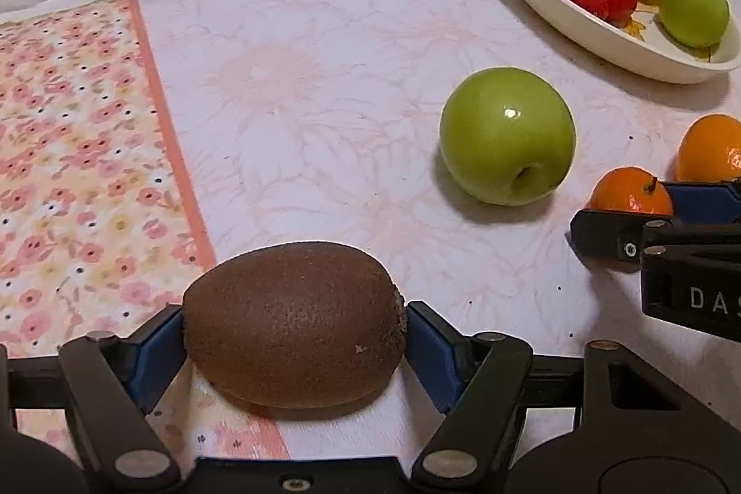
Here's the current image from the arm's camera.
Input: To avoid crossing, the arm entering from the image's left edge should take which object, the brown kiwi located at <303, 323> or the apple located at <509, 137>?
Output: the brown kiwi
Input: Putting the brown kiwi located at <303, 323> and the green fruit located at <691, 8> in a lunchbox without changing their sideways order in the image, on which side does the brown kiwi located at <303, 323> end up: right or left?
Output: left
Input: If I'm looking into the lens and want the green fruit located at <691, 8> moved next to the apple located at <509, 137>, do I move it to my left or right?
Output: right
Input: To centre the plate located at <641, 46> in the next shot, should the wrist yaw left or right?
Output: right
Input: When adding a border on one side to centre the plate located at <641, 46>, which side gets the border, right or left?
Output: right
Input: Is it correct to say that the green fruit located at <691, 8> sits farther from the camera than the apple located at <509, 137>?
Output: yes
